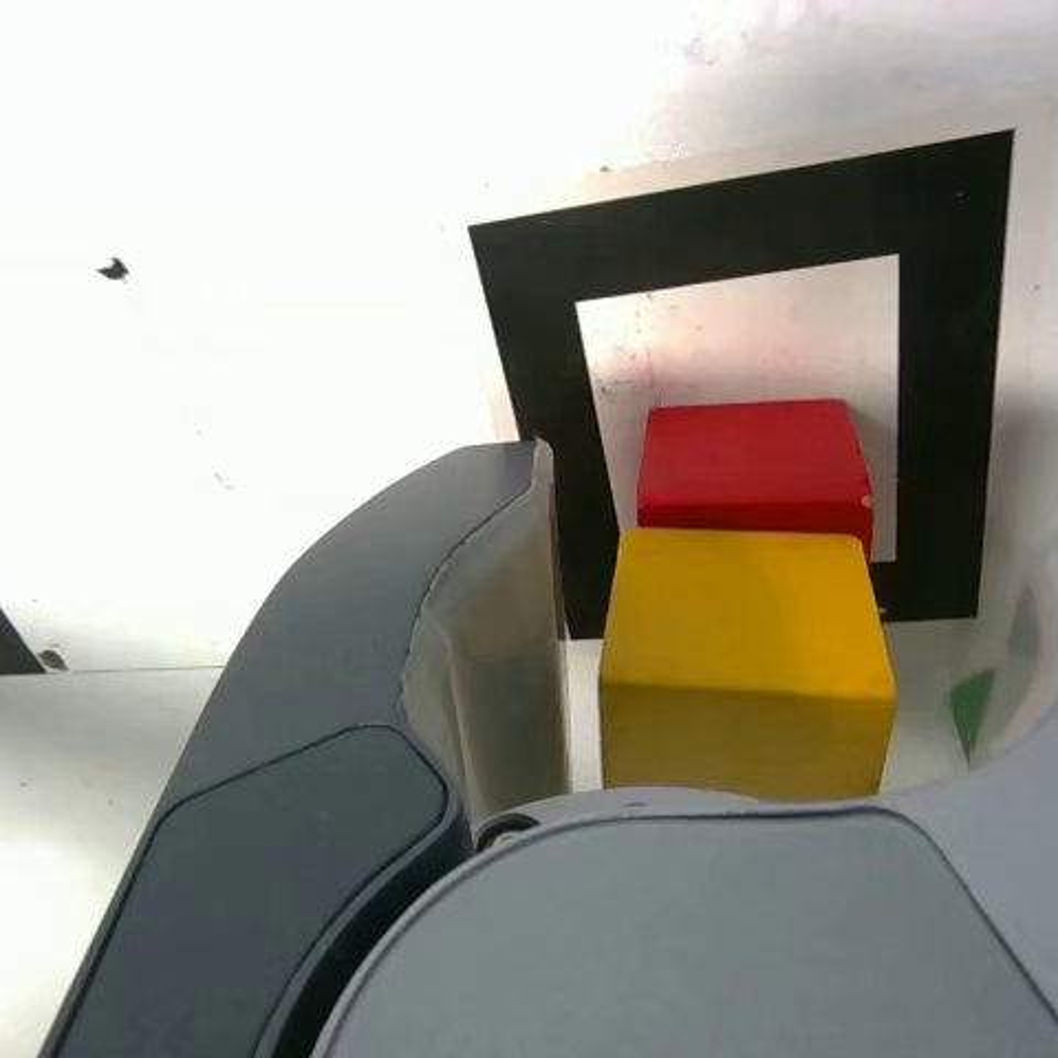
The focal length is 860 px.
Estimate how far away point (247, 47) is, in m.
0.156
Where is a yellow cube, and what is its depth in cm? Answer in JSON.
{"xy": [750, 664], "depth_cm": 12.1}
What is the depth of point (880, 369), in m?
0.171
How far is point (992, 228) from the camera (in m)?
0.153
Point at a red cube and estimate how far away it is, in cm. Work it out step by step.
Pixel: (757, 468)
Edges: (644, 448), (871, 483)
Span in pixels = √((871 − 644)² + (483 − 448)²) = 230 px
Actual span ≈ 4.2 cm
Distance = focal length × actual span / span in pixels = 860 × 4.2 / 230 = 15.7 cm
